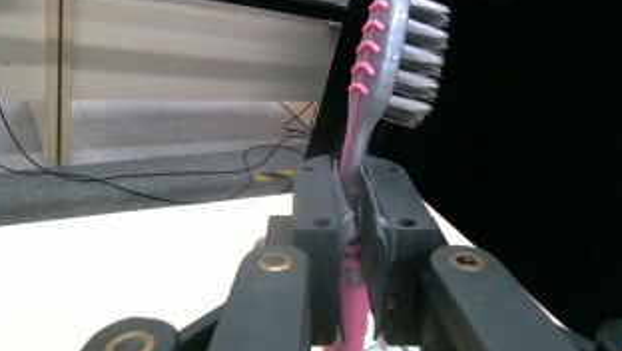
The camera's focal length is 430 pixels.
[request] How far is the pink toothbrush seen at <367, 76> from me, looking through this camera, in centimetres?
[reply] 9.3
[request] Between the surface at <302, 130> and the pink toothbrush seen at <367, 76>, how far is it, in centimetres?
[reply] 211.2
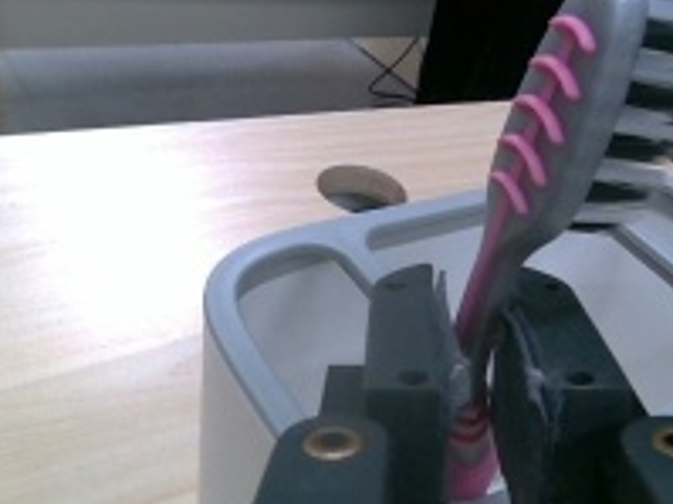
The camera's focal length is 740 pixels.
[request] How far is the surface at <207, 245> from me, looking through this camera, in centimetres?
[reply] 33.3
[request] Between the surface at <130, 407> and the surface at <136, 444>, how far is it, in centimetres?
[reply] 1.6
